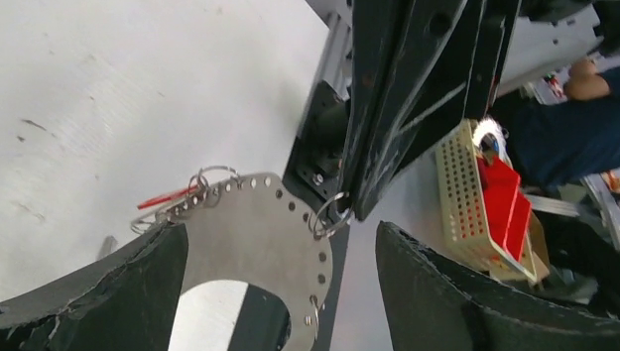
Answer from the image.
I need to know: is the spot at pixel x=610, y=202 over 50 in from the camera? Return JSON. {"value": true}
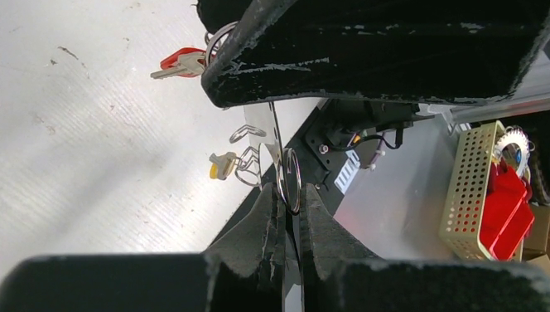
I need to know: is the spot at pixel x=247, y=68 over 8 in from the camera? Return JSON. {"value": false}
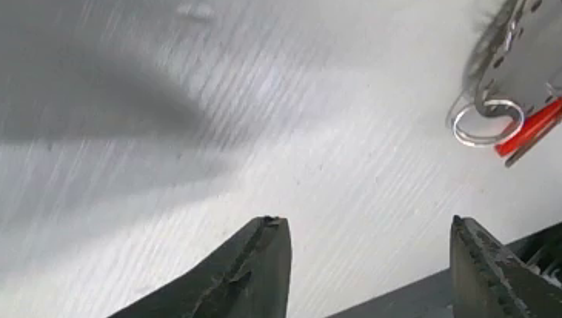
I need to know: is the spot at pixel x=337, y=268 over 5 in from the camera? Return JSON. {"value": true}
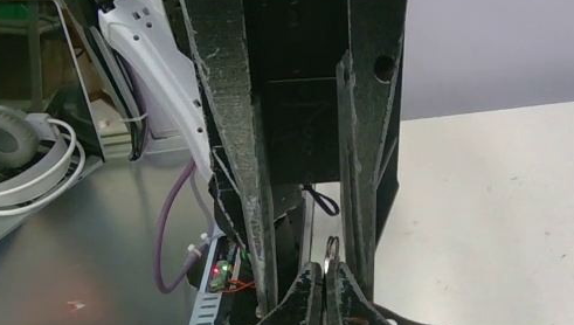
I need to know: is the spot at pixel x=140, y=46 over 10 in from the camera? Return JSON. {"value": true}
